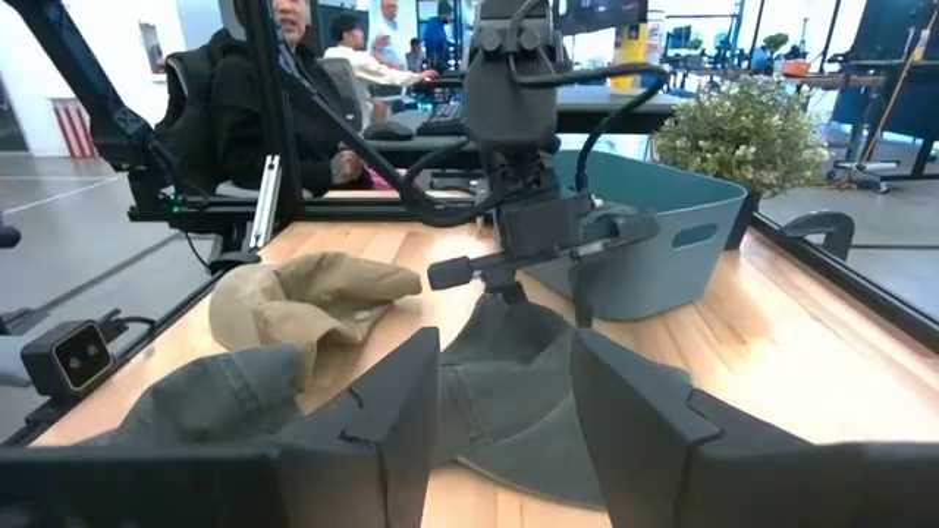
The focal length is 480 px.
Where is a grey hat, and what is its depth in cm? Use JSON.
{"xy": [509, 427], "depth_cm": 34.4}
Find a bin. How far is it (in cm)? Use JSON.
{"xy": [653, 277], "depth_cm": 44.2}
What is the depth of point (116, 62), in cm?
426.7
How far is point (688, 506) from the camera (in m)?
0.062
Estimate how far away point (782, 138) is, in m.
0.545
